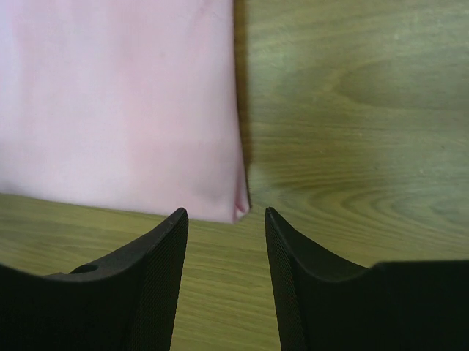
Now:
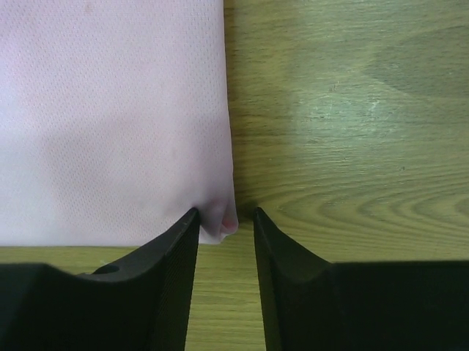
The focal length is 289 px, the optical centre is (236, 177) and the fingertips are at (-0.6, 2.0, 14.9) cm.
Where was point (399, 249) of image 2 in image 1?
[385, 247]
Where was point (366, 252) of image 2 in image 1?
[355, 247]
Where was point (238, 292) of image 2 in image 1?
[249, 273]
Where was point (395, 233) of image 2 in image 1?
[378, 230]
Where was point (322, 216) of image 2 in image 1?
[313, 208]
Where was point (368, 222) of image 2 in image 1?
[353, 217]
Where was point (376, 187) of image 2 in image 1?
[354, 184]
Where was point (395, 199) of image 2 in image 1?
[373, 197]
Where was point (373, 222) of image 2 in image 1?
[357, 217]
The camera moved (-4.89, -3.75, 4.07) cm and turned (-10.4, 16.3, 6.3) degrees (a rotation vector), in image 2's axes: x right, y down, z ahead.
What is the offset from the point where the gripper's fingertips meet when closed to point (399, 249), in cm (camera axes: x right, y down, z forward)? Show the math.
In image 1: (385, 247)
Lens distortion: small
Without the rotation = (385, 247) rotated by (10.4, -16.3, -6.3) degrees = (293, 179)
Disparity in x = 293 - 399 = -106 px
Pixels from centre = 293 - 236 = 57 px
Depth = (focal length × move right - pixels from centre × move ahead) / disparity = (289 × (-4.89) - 57 × 4.07) / (-106) = (-1413.21 - 231.99) / (-106) = -1645.2 / (-106) = 15.5 cm
Right of the camera = (x - centre x) × depth / focal length = (399 - 236) × 15.5 / 289 = 8.7 cm
Down from the camera = (y - centre y) × depth / focal length = (249 - 177) × 15.5 / 289 = 3.9 cm
From the fingertips = (right, down, depth) - fingertips = (8.7, 3.9, 15.5) - (-0.6, 2.0, 14.9) = (9.3, 1.9, 0.6) cm
If I closed now, would that point be between the fingertips? no
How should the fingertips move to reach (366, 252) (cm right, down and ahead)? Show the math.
In image 1: (355, 247)
Lens distortion: small
Without the rotation = (355, 247) rotated by (10.4, -16.3, -6.3) degrees = (269, 182)
Disparity in x = 269 - 366 = -97 px
Pixels from centre = 269 - 236 = 33 px
Depth = (focal length × move right - pixels from centre × move ahead) / disparity = (289 × (-4.89) - 33 × 4.07) / (-97) = (-1413.21 - 134.31) / (-97) = -1547.52 / (-97) = 16.0 cm
Right of the camera = (x - centre x) × depth / focal length = (366 - 236) × 16.0 / 289 = 7.2 cm
Down from the camera = (y - centre y) × depth / focal length = (252 - 177) × 16.0 / 289 = 4.2 cm
From the fingertips = (right, down, depth) - fingertips = (7.2, 4.2, 16.0) - (-0.6, 2.0, 14.9) = (7.8, 2.2, 1.1) cm
If I closed now, would that point be between the fingertips? no
